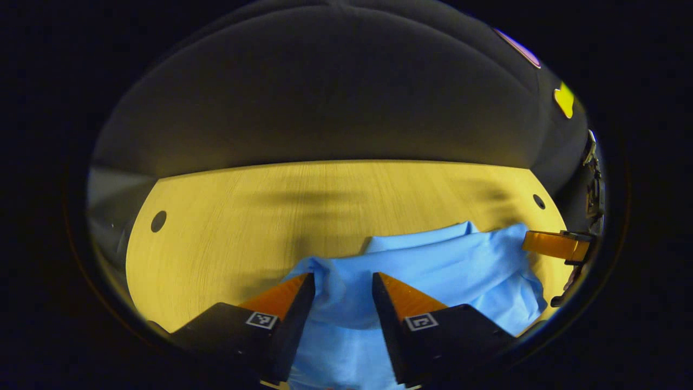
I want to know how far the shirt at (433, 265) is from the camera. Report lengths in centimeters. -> ~16.3 centimeters
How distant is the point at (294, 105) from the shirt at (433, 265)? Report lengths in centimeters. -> ~25.8 centimeters
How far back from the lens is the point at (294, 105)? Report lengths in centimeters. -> ~16.5 centimeters
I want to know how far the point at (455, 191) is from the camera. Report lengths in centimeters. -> ~24.9 centimeters
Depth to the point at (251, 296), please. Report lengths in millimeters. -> ~144 millimeters
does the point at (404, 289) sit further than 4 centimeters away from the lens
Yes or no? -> Yes
